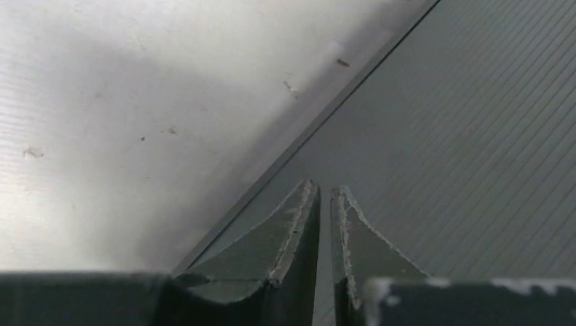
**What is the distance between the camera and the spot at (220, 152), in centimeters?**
It's 31 cm away.

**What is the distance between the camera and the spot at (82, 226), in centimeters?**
It's 29 cm away.

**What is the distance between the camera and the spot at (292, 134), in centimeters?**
It's 33 cm away.

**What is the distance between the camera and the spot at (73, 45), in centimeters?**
It's 24 cm away.

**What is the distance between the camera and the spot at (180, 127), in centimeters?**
It's 29 cm away.

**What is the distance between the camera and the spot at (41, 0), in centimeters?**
It's 23 cm away.

